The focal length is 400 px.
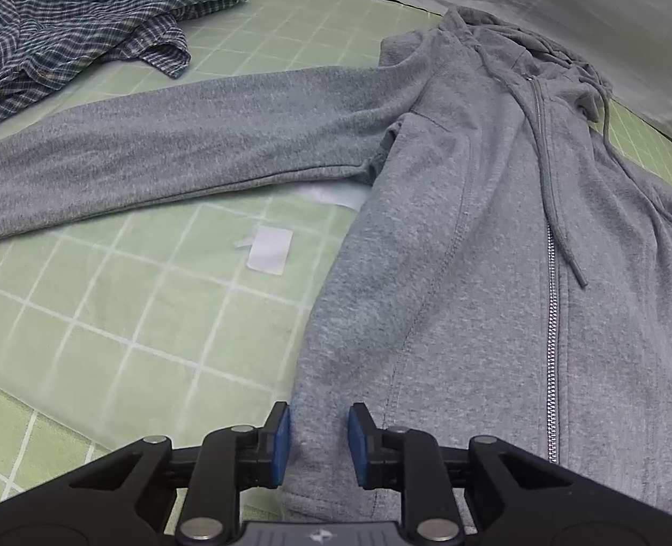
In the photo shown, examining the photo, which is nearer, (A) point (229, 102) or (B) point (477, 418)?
(B) point (477, 418)

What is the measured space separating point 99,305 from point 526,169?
0.301 m

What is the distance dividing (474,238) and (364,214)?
0.216 ft

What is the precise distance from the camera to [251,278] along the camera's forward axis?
205 millimetres

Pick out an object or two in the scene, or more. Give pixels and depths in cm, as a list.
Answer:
- checked shirt (25, 52): 26.0 cm
- white label (269, 248): 21.5 cm
- grey hoodie (470, 229): 21.6 cm
- green gridded mat (106, 315): 18.1 cm

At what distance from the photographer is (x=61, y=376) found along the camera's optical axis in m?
0.159

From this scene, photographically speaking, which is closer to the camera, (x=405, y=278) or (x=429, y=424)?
(x=429, y=424)

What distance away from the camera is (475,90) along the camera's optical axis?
32.7 centimetres

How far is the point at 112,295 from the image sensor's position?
7.34 inches

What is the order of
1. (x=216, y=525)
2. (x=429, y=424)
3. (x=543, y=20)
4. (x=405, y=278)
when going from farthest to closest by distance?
(x=543, y=20)
(x=405, y=278)
(x=429, y=424)
(x=216, y=525)

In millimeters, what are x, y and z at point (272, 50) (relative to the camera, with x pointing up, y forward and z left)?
(212, 333, 56)

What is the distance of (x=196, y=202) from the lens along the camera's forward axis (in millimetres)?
226

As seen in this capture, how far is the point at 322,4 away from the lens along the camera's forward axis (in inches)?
16.33

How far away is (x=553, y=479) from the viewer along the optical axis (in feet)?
0.232

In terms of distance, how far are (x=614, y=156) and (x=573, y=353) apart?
0.863 ft

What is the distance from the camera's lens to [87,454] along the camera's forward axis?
0.472 feet

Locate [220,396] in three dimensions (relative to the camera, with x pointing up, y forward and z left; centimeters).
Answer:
(-5.6, 17.1, 5.3)

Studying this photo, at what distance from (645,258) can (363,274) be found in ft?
0.834
